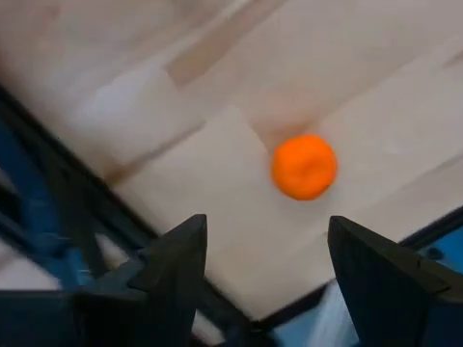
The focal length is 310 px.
Jaw opening for the small orange fruit (cm)? Leave out the unit.
=> 4.4
What's the range from the camera to the small orange fruit (cm)? Leave out the unit.
=> 20.2
